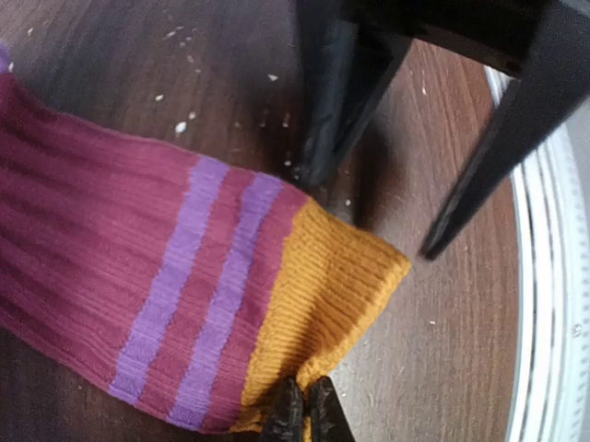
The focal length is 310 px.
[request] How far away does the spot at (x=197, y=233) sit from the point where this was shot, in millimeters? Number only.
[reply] 92
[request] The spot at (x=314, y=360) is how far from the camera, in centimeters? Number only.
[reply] 8.9
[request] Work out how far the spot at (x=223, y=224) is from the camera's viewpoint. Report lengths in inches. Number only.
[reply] 3.8
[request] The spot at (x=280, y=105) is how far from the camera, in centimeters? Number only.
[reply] 11.8
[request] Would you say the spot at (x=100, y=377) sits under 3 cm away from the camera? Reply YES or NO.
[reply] NO
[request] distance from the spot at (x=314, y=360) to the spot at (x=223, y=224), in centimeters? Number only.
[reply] 5.1
